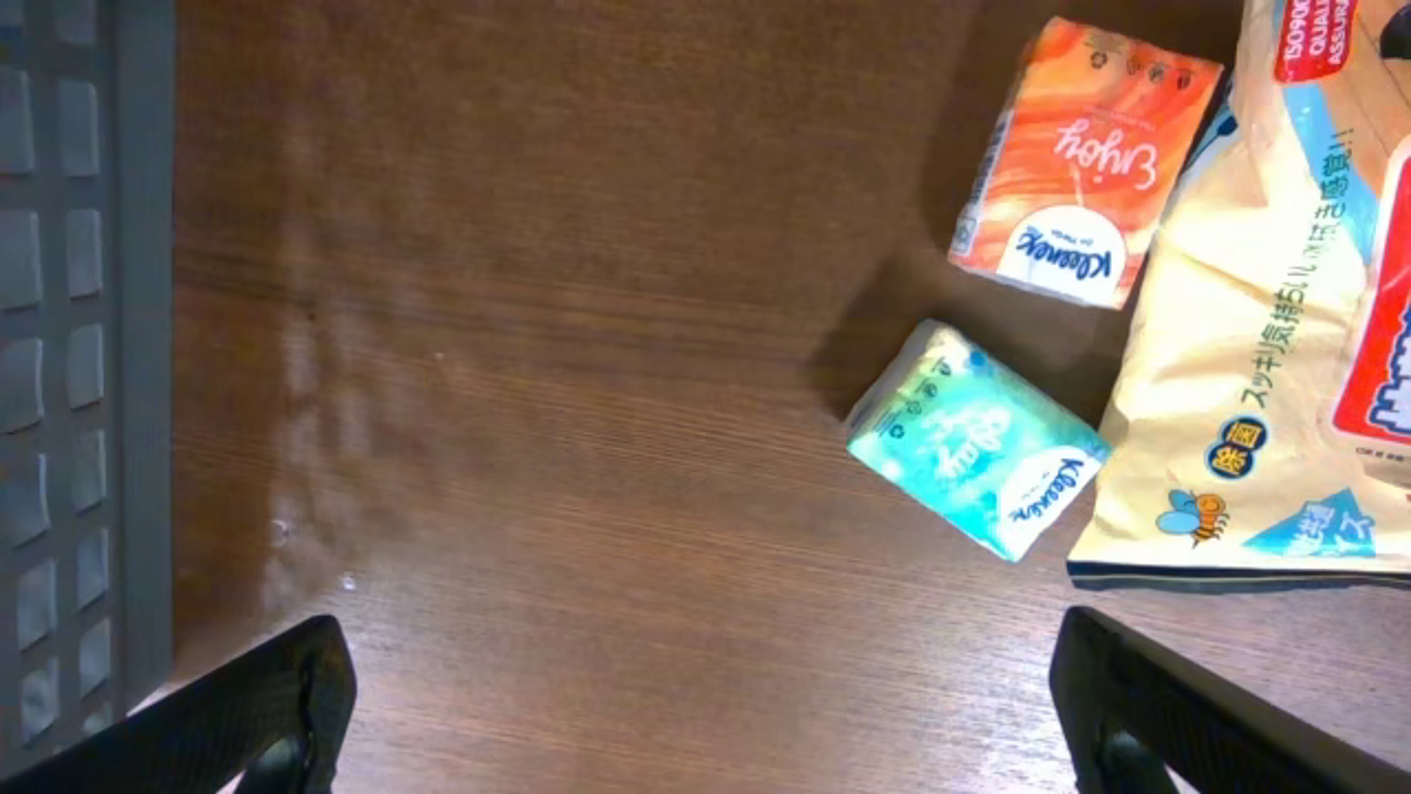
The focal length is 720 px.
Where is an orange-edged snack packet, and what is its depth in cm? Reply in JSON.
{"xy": [1099, 120], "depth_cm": 20.9}
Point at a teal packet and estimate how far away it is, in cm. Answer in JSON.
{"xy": [957, 431], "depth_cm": 23.6}
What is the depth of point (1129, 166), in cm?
21.1
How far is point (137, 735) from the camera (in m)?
0.064
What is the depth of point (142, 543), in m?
0.271
